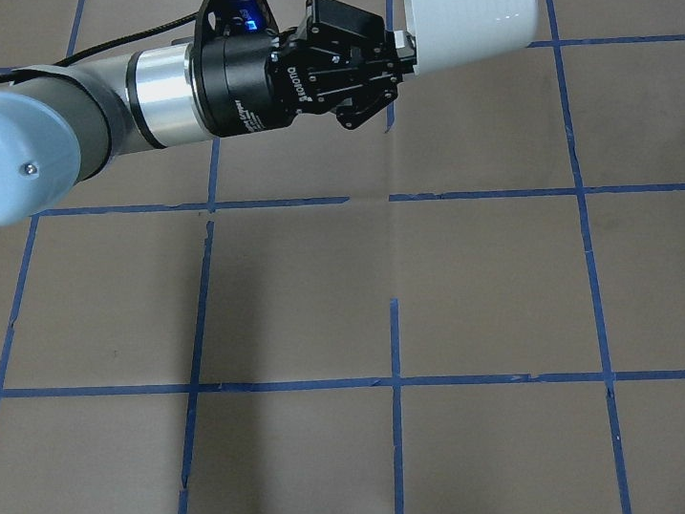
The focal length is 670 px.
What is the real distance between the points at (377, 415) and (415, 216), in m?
0.254
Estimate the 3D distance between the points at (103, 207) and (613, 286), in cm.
67.2
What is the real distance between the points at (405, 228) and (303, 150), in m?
0.183
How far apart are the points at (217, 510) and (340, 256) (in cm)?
32.4
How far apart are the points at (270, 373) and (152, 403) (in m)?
0.145
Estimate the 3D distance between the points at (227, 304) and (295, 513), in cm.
25.8
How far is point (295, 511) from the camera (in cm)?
73.5
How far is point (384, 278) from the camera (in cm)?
83.7
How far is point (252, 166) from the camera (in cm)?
91.3
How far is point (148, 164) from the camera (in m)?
0.929
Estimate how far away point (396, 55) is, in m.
0.487
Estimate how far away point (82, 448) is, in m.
0.771
